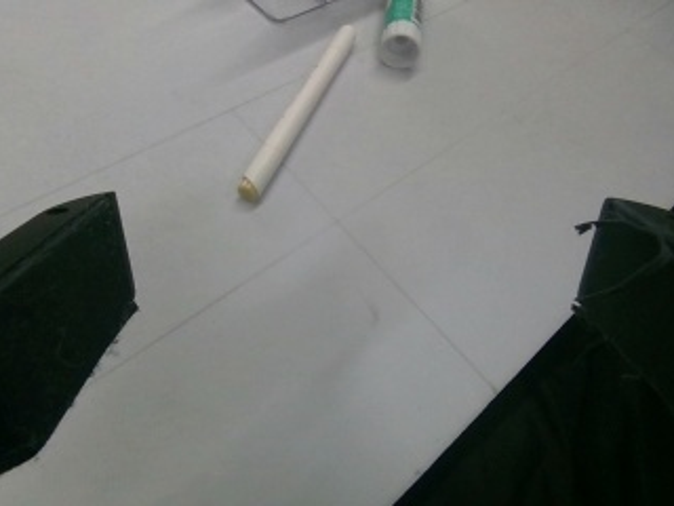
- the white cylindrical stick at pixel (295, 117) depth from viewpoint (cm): 24.7
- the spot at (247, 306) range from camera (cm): 19.9
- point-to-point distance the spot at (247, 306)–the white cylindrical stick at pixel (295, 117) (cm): 11.0
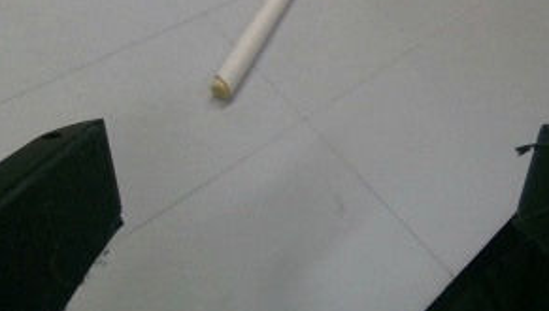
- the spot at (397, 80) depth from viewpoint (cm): 24.0
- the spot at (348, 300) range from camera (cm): 17.4
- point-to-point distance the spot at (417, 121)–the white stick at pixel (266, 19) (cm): 10.4
